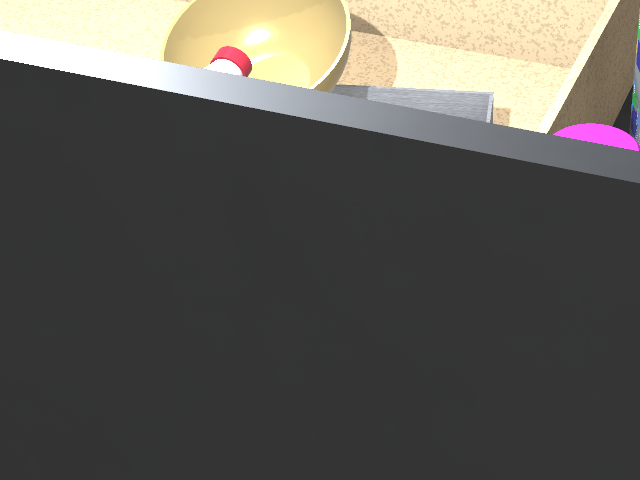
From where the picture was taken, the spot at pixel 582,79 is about 1.36 m away.
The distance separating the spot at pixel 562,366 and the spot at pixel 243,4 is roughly 0.85 m.
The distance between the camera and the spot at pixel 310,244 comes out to 0.73 m.
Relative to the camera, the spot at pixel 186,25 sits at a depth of 1.50 m.
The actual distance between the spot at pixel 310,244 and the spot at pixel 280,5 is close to 0.81 m.
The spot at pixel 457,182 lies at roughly 0.69 m from the camera.
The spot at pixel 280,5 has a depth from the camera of 1.51 m.
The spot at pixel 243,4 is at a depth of 1.52 m.
